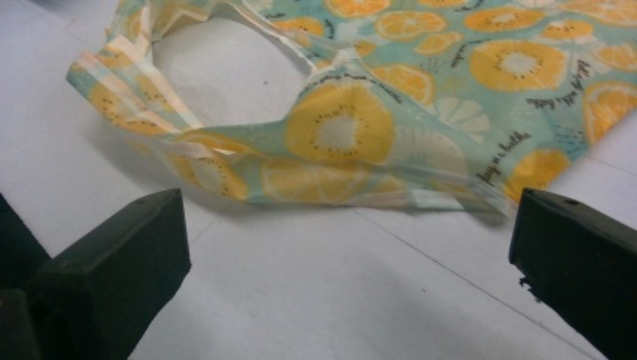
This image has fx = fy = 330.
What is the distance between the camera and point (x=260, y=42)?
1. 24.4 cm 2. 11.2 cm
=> 1. 24.4 cm
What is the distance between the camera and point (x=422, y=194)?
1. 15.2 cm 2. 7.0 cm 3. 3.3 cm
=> 1. 15.2 cm
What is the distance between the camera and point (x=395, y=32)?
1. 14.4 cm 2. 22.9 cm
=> 2. 22.9 cm
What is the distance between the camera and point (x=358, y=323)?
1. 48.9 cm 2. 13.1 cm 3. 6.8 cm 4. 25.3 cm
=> 2. 13.1 cm
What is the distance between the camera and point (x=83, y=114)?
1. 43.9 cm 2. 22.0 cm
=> 2. 22.0 cm
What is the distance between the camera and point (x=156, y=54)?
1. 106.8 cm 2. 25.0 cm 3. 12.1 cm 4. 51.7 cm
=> 2. 25.0 cm
